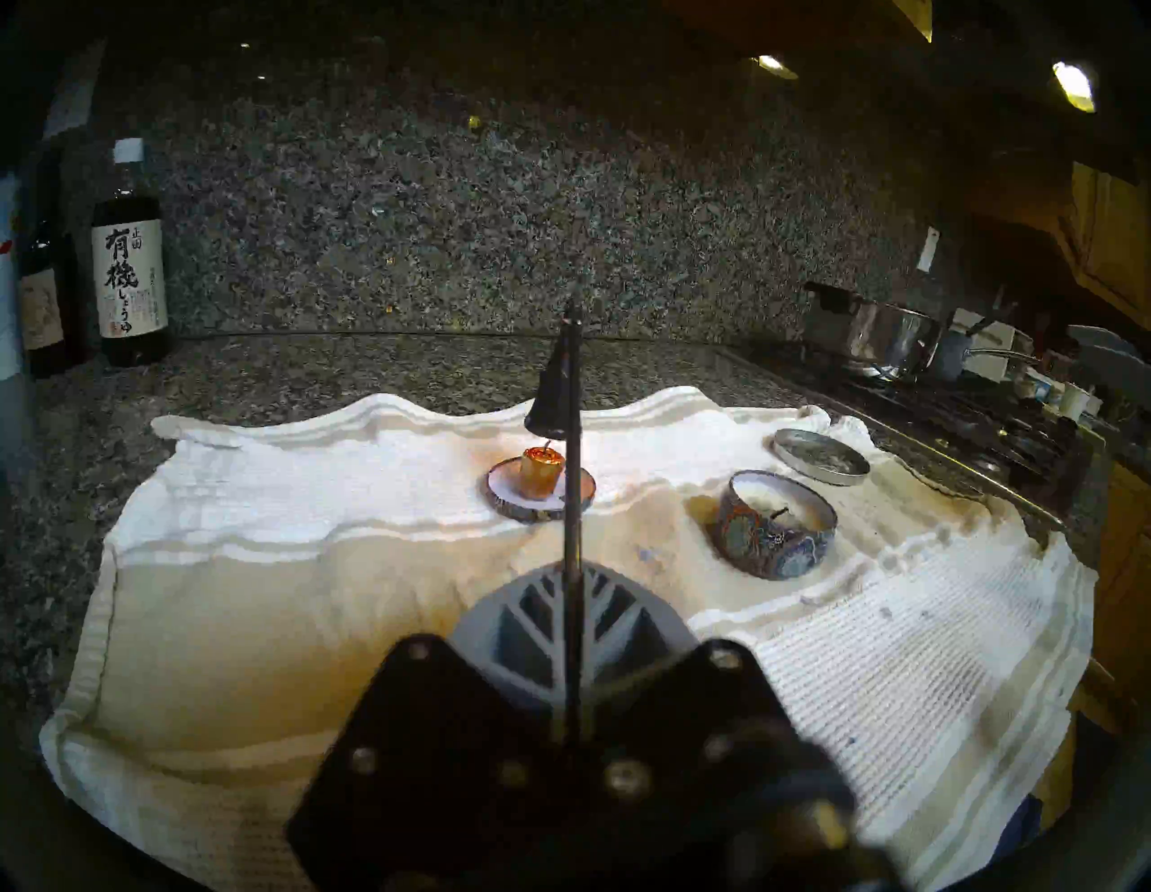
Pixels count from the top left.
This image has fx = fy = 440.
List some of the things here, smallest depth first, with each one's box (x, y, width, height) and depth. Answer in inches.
striped beige white towel: [41, 388, 1054, 502], 6.0 in
small orange candle: [519, 441, 46, 59], 9.1 in
small round plate: [484, 456, 112, 67], 9.3 in
small round plate: [773, 428, 98, 58], 14.2 in
stainless steel pot: [804, 282, 138, 97], 22.3 in

